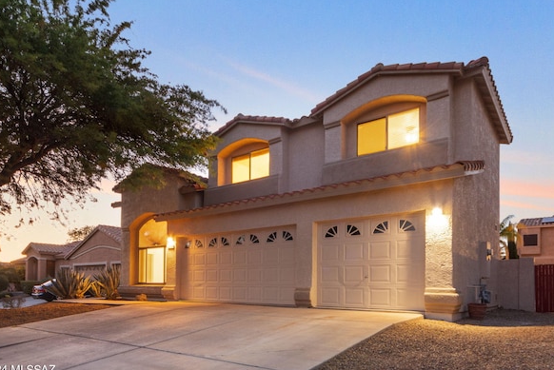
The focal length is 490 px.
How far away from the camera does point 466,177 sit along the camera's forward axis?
12391 mm

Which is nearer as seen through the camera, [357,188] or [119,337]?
[119,337]

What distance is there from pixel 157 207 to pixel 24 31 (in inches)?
385

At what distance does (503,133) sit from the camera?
16610 mm

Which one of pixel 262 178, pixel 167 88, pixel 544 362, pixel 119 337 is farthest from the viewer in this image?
pixel 262 178

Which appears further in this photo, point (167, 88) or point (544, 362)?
point (167, 88)

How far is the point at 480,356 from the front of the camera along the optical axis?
7719 mm

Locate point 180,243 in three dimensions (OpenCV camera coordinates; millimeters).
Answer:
(-3634, 2219, 18391)

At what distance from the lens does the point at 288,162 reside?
17234 millimetres

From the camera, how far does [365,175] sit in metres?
14.4

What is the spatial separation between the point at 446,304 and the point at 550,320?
3503 millimetres

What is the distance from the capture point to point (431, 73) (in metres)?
13.4

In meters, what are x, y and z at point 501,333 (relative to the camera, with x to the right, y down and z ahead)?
(4.35, 2.88, 9.48)

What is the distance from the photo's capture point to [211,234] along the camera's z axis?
56.6 feet

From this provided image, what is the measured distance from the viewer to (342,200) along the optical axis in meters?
13.3

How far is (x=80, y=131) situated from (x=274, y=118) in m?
7.10

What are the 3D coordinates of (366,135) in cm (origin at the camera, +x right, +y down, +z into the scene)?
(277, -153, 1507)

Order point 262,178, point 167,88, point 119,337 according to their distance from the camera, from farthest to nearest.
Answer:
point 262,178
point 167,88
point 119,337

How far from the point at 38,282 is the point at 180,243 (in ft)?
77.3

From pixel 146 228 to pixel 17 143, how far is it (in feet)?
27.7

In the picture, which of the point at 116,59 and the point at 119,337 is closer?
the point at 119,337

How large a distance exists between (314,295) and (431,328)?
4338 millimetres

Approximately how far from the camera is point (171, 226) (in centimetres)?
1872
